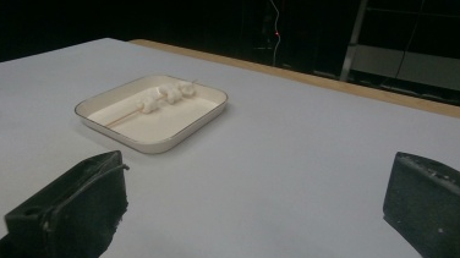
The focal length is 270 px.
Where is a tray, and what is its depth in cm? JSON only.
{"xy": [152, 143], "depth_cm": 26.2}
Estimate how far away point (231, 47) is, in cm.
167.3
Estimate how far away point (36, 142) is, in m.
0.29
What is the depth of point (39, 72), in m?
0.47
